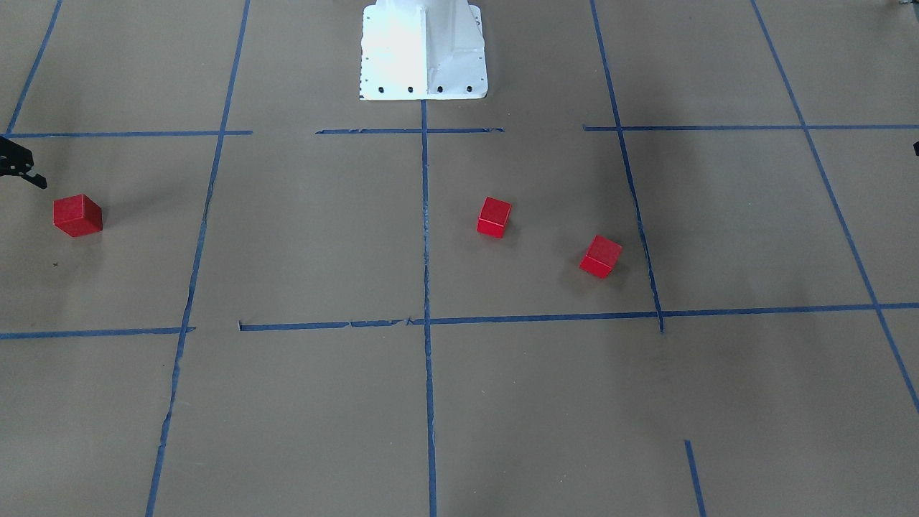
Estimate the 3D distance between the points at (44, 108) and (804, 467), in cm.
149.0
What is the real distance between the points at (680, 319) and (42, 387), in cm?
102.9
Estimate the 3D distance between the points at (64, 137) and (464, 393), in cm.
90.1
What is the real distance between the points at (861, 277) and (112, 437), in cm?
127.9
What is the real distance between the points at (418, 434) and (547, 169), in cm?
54.4
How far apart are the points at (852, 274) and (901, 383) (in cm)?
19.6
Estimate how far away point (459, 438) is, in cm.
75.7
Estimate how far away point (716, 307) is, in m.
0.866
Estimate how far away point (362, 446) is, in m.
0.751
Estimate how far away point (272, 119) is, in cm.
98.8
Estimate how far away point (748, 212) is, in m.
0.951
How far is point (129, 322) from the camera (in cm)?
80.9
